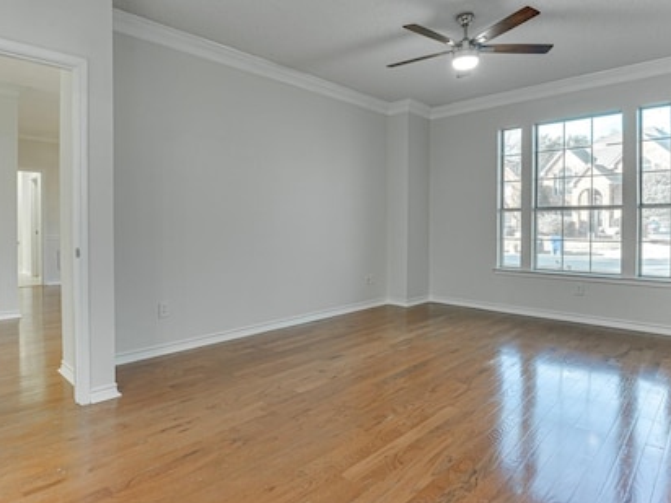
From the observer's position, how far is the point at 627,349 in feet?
14.5

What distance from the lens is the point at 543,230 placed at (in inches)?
230

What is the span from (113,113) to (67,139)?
1.21 feet

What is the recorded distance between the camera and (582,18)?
12.2 ft

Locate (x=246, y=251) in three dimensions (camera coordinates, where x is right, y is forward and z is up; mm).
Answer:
(-897, 4510, 5)

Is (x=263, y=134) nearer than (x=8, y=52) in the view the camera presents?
No

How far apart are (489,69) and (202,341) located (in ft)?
13.1

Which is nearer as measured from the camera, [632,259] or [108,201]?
[108,201]

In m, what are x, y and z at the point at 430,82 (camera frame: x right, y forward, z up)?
(1.07, 5.31, 1.95)

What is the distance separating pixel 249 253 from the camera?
179 inches

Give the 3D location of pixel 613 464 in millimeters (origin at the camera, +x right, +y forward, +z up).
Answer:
(1293, 2357, -1000)

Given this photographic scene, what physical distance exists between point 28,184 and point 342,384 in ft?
25.4

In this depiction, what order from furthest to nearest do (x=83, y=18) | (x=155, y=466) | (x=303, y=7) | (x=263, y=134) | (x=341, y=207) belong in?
(x=341, y=207)
(x=263, y=134)
(x=303, y=7)
(x=83, y=18)
(x=155, y=466)

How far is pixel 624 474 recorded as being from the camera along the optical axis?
7.44 ft

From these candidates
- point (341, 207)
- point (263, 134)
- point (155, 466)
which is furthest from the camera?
point (341, 207)

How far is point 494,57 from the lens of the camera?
4527 millimetres

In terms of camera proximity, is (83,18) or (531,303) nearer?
(83,18)

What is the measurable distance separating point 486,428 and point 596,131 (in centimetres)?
411

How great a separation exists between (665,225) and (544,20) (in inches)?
104

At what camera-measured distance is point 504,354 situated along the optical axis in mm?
4167

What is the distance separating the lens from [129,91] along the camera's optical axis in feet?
11.3

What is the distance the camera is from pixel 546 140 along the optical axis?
5732mm

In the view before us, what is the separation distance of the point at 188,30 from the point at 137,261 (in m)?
1.97
